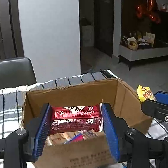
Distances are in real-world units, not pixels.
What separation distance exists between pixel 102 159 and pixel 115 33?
2625mm

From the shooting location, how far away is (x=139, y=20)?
226.2 centimetres

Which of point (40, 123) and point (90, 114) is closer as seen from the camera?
point (40, 123)

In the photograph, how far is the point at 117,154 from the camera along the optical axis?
7.0 cm

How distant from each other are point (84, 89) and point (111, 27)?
2.664 meters

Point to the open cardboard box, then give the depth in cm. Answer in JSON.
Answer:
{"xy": [123, 99], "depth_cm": 32.3}

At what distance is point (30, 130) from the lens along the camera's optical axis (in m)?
0.082

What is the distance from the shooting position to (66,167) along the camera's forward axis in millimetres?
224

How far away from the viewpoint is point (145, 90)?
0.156 meters

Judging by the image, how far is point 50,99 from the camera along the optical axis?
0.986ft

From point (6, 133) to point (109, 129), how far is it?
1.242 feet

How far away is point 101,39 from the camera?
10.322 feet

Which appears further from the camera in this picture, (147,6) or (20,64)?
(147,6)

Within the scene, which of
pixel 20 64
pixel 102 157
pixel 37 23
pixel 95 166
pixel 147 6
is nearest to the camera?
pixel 102 157

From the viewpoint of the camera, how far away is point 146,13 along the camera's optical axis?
2.113 meters

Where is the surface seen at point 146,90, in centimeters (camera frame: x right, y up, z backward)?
(7.8, -0.9, -15.6)

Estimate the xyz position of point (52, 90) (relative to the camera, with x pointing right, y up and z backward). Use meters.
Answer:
(-0.070, -0.015, -0.291)

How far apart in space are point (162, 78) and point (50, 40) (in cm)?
190.0
